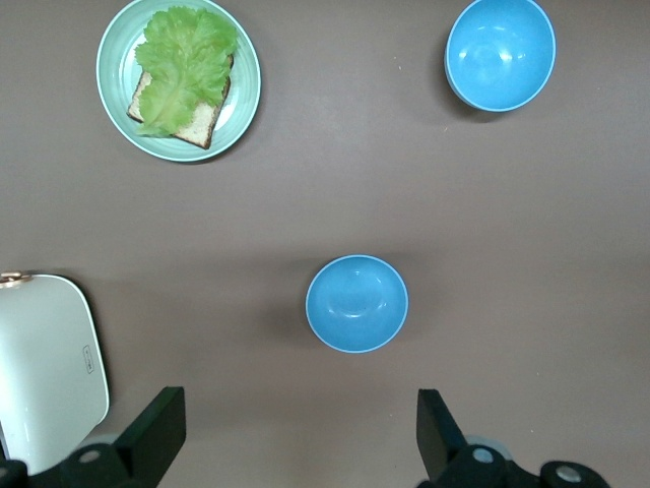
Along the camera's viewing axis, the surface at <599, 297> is 575 mm out.
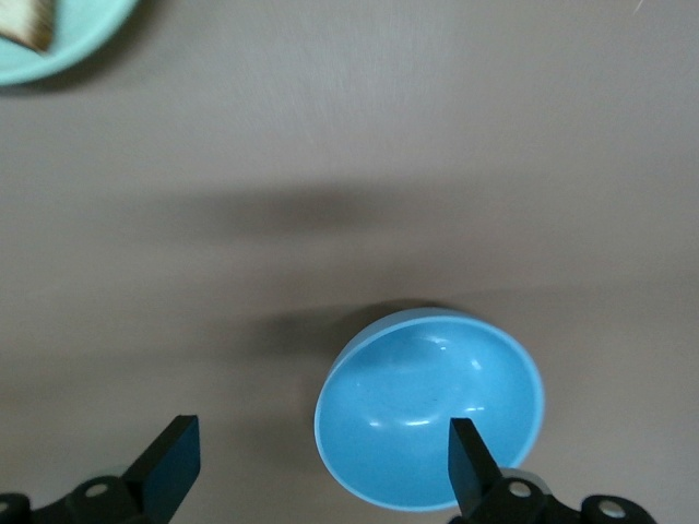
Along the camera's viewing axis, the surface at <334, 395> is 266 mm out.
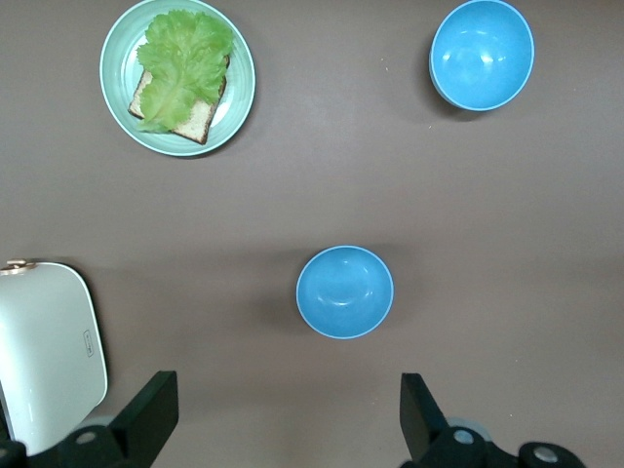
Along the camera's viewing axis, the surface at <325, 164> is 535 mm out.
